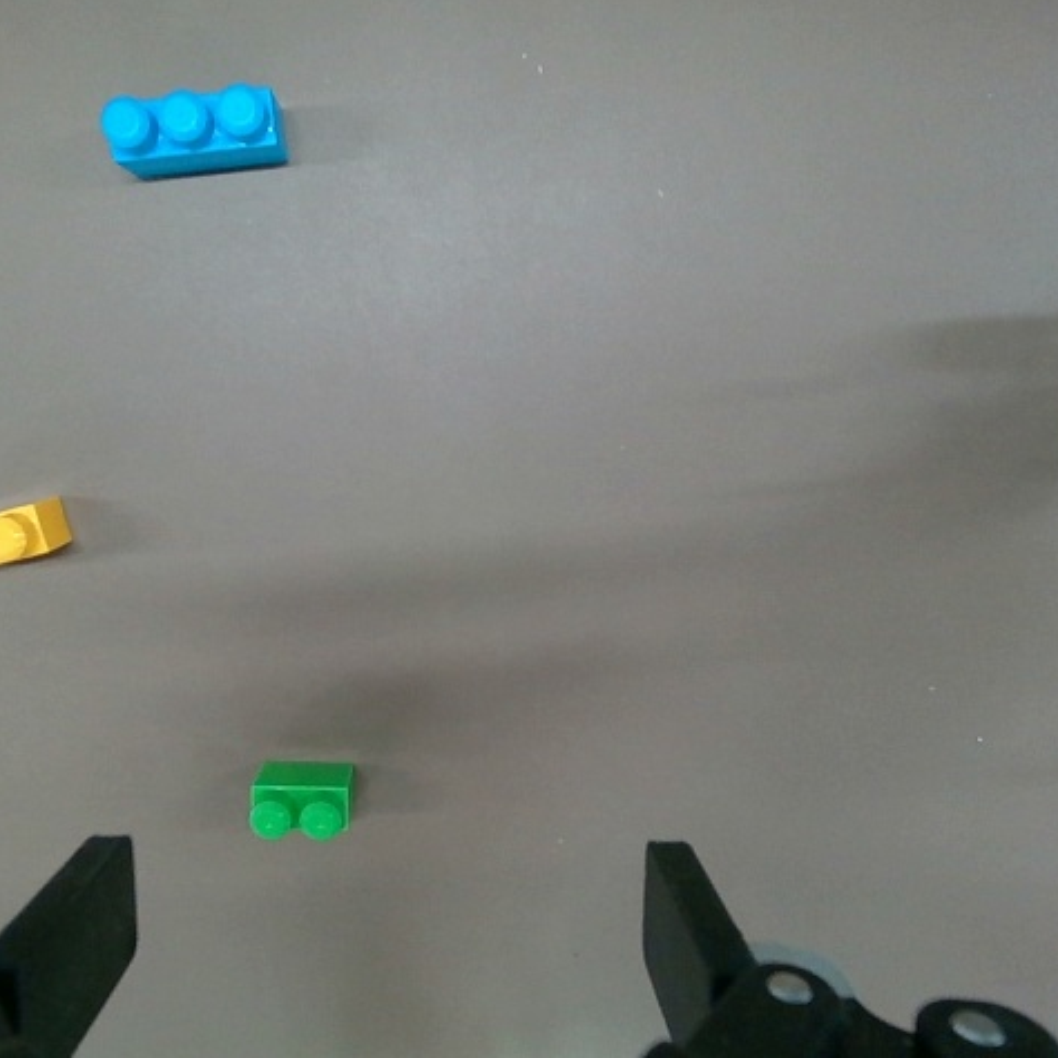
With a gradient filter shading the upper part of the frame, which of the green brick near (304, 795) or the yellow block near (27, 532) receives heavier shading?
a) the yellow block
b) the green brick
a)
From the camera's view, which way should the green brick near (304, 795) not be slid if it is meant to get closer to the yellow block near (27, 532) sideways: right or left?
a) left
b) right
b)
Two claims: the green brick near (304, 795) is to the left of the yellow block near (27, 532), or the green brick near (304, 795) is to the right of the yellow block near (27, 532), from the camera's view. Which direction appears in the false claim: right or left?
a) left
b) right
a)
